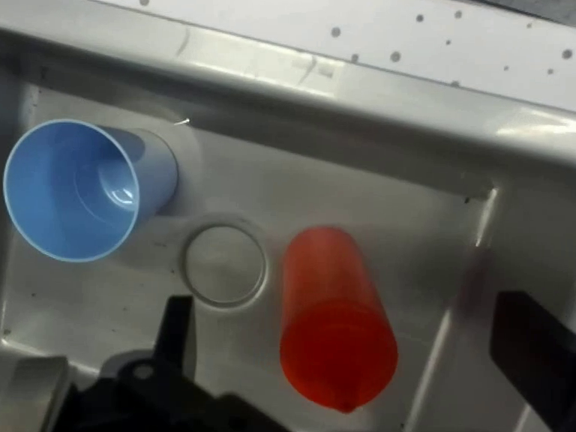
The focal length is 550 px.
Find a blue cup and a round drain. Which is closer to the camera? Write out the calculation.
Blue cup: at (88, 191), depth ≈ 22.3 cm
Round drain: at (226, 265), depth ≈ 24.6 cm
Depths: 22.3 < 24.6
Closer to the camera: blue cup
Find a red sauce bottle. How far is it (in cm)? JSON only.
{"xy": [335, 319], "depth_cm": 14.7}
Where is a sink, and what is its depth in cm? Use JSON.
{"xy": [260, 60], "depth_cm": 16.5}
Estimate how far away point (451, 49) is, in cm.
15.2
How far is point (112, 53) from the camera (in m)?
0.175
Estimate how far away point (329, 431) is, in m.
0.251
